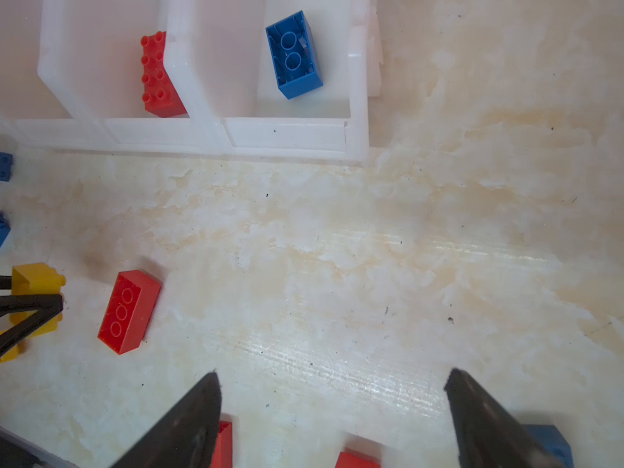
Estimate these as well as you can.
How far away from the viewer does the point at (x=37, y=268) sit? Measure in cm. around 25.5 centimeters
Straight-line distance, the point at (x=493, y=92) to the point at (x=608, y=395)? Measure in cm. around 19.9 centimeters
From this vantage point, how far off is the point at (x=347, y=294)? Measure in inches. around 8.8 inches
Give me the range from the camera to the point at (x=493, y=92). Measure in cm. around 18.7 centimeters
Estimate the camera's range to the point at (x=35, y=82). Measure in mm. around 308 millimeters
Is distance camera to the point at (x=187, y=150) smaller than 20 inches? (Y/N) Y
